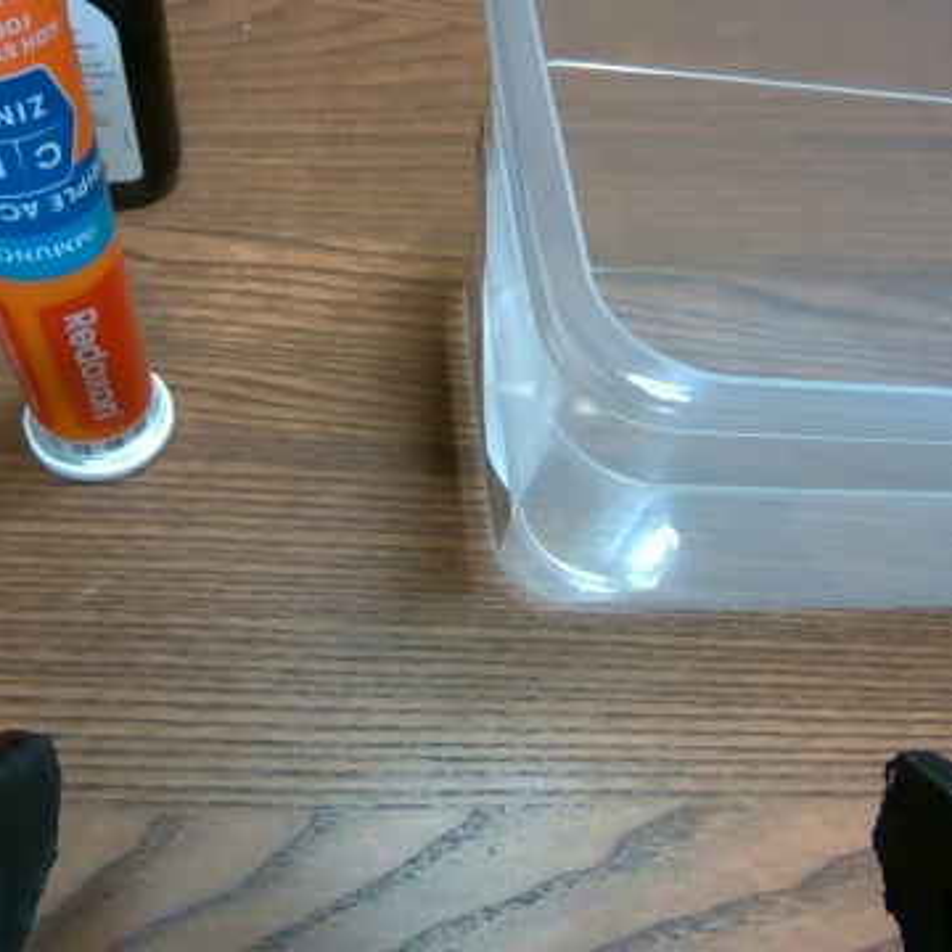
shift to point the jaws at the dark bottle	8.4cm to the left; 6.9cm up.
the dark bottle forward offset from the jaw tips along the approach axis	16.7cm.
